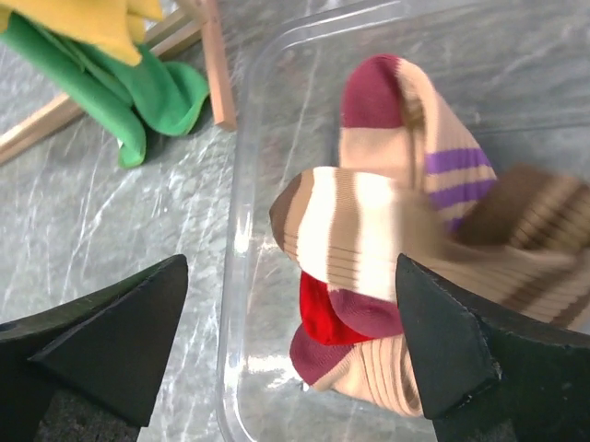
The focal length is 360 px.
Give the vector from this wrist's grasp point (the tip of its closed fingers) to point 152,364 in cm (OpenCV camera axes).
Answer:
(-4.3, 2.8, -3.4)

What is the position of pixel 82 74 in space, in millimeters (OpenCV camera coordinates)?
(-213, -141, 349)

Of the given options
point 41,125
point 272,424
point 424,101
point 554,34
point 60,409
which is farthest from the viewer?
point 41,125

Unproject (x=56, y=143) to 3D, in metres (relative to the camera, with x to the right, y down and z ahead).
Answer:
(-0.366, -0.114, 0.535)

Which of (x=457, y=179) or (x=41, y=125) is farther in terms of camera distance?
(x=41, y=125)

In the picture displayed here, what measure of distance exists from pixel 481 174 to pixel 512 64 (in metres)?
0.106

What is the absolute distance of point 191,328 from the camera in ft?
1.244

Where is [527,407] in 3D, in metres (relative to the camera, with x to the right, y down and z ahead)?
(0.039, 0.033, 0.062)

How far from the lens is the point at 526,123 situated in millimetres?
264

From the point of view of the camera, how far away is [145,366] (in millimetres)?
110

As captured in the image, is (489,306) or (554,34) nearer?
(489,306)

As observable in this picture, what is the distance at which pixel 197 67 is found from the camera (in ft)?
1.388

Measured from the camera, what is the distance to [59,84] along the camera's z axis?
1.135ft

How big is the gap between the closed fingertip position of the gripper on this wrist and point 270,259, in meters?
0.200

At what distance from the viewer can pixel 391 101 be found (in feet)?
0.703

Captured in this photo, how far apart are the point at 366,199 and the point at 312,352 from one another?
0.133 m

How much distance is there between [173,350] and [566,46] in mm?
442

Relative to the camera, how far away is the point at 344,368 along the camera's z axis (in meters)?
0.271

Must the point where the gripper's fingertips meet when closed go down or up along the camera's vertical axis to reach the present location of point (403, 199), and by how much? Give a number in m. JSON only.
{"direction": "up", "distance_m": 0.029}

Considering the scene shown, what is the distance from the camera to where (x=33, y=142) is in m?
0.554

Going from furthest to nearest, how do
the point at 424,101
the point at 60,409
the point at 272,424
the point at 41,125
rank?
the point at 41,125
the point at 272,424
the point at 424,101
the point at 60,409

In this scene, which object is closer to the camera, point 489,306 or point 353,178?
point 489,306

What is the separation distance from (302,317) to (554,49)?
0.892ft

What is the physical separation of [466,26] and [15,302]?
67.0 cm

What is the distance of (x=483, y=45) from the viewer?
285 millimetres

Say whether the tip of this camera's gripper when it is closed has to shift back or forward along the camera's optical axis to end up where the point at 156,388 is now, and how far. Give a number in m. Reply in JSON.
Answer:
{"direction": "back", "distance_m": 0.031}

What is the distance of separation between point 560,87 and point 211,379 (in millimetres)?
390
